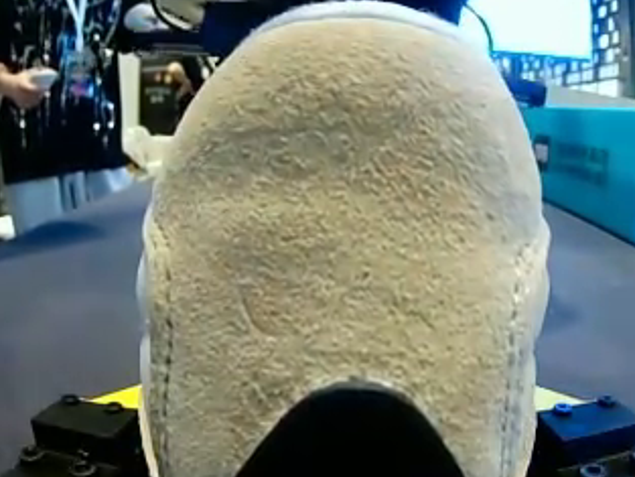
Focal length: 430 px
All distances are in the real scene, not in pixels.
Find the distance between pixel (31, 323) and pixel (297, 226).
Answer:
22cm
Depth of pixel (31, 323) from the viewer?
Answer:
21cm
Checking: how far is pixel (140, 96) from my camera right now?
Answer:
452cm
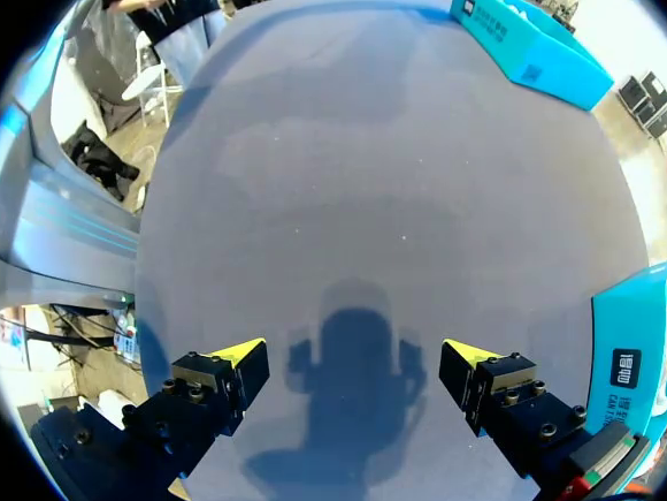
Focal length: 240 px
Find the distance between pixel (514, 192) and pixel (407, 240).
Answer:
16cm
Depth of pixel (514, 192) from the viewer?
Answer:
23cm
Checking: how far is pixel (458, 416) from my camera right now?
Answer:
19cm
